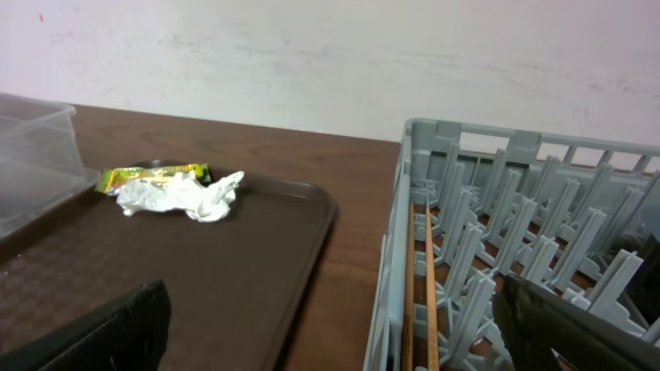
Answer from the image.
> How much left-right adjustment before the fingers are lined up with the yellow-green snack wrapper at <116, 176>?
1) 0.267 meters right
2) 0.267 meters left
2) 0.267 meters left
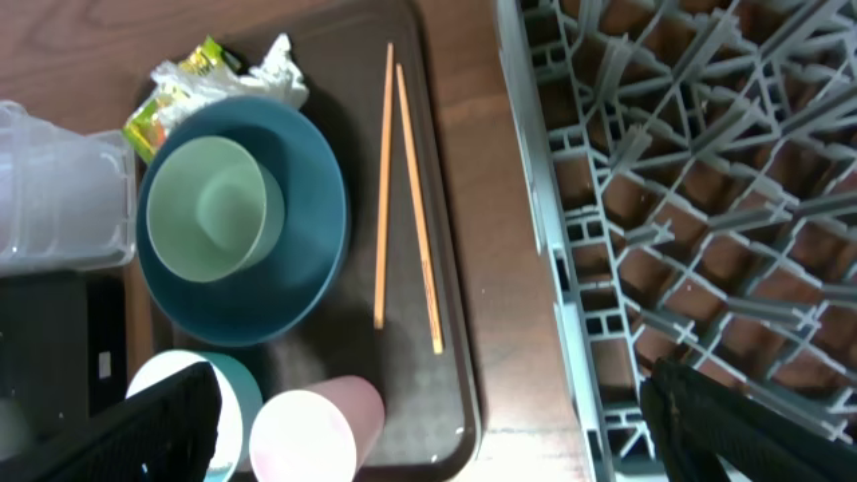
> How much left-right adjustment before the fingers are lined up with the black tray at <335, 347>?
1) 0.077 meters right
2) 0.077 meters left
2) 0.077 meters left
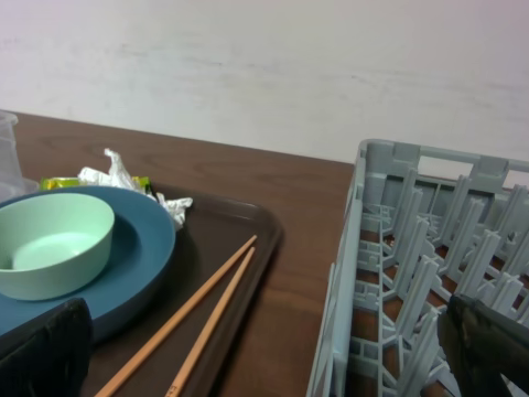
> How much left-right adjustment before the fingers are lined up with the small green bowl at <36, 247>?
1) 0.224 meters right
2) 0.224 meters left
2) 0.224 meters left
